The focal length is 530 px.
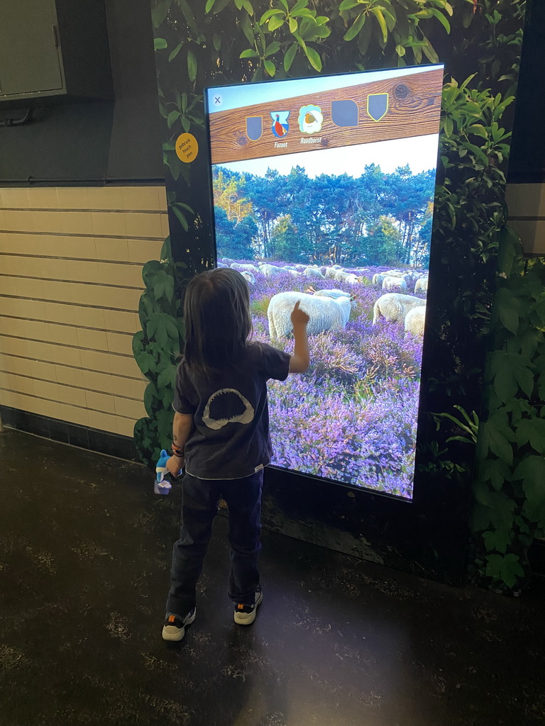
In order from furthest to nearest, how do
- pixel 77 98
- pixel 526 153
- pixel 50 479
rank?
pixel 50 479 → pixel 77 98 → pixel 526 153

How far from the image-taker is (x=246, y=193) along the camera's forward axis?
1975mm

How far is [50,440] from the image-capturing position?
3.23m

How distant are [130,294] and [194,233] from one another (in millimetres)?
693

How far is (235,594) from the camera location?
1.82 m

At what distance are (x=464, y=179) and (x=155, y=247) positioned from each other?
1.45 meters

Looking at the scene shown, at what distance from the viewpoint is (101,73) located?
2.29 m

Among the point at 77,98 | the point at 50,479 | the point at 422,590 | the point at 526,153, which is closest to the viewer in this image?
the point at 526,153

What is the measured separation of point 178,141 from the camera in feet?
6.61

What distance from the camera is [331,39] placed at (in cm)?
163

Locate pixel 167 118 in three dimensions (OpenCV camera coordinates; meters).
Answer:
(-0.40, -0.93, 2.01)

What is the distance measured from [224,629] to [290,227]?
1439 millimetres

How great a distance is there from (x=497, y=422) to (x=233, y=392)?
927 mm

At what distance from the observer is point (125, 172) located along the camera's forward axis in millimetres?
2451

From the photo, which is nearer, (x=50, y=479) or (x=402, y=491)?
(x=402, y=491)

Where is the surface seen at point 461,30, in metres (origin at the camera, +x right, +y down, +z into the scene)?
(0.52, -0.92, 1.46)

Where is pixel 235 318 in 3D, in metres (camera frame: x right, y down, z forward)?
(-0.10, -0.13, 1.49)

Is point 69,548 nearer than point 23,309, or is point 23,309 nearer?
point 69,548

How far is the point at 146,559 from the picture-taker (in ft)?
7.13

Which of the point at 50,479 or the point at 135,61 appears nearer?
the point at 135,61

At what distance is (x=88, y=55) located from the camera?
222 cm

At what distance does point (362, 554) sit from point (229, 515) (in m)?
0.70

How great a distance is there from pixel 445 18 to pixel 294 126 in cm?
55
